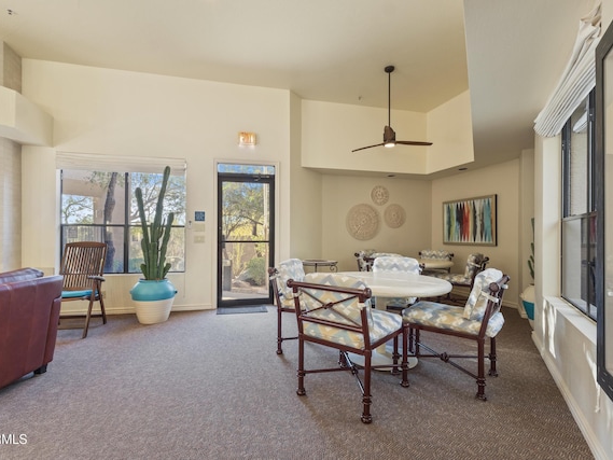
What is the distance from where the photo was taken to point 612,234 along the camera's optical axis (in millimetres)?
1236

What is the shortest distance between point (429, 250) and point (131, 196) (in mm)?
5047

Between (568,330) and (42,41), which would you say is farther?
(42,41)

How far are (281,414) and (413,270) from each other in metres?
1.98

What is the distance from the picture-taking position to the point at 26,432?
1.65 metres

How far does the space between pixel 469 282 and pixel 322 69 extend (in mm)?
3629

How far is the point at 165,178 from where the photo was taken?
153 inches

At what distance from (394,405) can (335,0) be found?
3430 mm

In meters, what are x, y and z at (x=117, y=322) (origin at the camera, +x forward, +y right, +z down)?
(3.73, -2.41, 1.18)

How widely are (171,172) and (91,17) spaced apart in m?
1.87

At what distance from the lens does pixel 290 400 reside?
79.9 inches

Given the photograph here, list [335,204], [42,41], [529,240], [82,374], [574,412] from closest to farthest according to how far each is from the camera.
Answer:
[574,412], [82,374], [42,41], [529,240], [335,204]

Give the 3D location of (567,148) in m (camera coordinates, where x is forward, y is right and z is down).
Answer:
(2.76, 2.32, -0.73)

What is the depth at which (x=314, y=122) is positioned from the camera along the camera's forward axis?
4977mm

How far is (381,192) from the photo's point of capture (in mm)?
5867

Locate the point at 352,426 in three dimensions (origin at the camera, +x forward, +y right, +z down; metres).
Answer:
(1.77, 0.27, 1.15)

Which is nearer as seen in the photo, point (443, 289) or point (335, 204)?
point (443, 289)

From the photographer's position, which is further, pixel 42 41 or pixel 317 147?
pixel 317 147

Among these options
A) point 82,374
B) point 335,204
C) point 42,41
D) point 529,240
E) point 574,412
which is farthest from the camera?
point 335,204

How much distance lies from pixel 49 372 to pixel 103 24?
3.46m

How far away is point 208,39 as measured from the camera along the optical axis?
11.2ft

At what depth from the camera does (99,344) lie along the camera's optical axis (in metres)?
3.00

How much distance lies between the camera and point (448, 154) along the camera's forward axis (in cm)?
500
